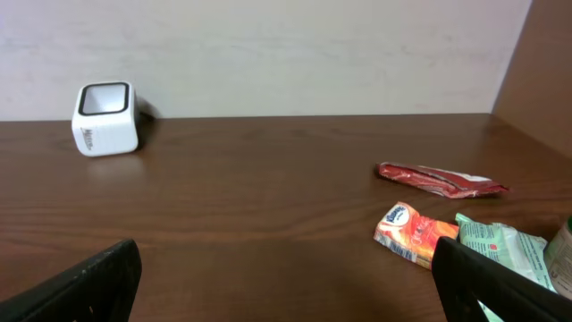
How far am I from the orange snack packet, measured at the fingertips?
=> 25.3 centimeters.
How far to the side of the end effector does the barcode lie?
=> Right by 12.1 centimeters.
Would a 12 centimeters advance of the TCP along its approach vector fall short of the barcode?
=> Yes.
